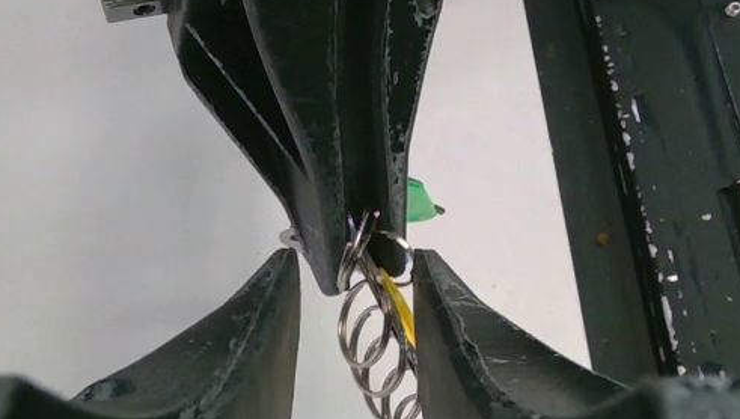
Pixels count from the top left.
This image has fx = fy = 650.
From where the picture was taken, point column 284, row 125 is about 16.2 cm away.
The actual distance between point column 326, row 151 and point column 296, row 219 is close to 3.9 cm.
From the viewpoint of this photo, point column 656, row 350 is 33.5 cm away.
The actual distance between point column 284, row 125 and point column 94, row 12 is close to 41.0 cm.
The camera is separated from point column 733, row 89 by 36.1 cm.
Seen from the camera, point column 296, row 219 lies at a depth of 18.2 cm.
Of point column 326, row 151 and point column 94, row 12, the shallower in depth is point column 326, row 151.
